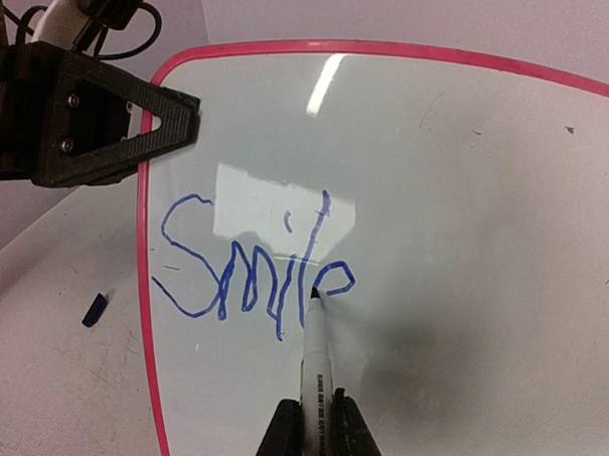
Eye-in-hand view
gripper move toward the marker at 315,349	2 millimeters to the left, then 6 millimeters up, then 22 millimeters forward
